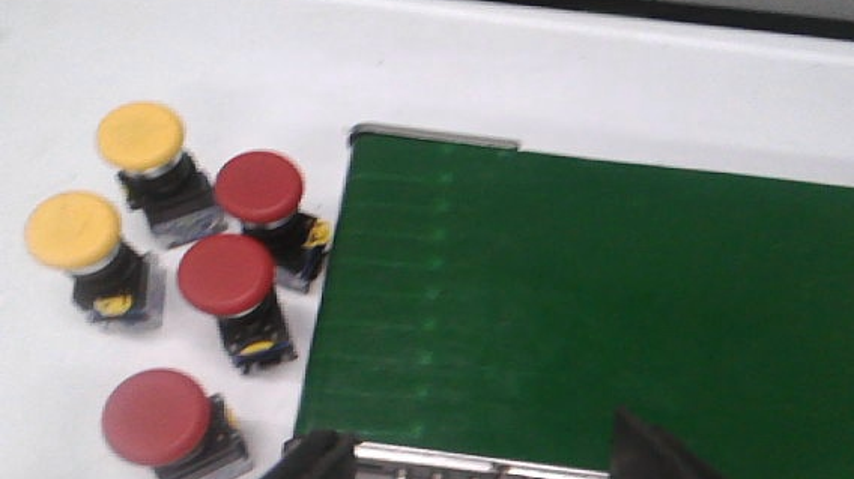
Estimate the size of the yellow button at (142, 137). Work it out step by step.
Physical size ≈ 3.6 cm
Edge pixels: (98, 137), (182, 137)
Size in pixels = 182 − 98 = 84 px
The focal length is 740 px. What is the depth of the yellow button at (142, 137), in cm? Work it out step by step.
Depth = focal length × physical size ÷ size in pixels = 740 × 3.6 ÷ 84 = 31.7 cm
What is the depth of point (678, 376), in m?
0.301
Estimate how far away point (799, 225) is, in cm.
33.5
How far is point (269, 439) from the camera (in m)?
0.351
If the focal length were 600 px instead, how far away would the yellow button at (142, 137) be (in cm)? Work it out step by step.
Depth = focal length × physical size ÷ size in pixels = 600 × 3.6 ÷ 84 = 25.7 cm
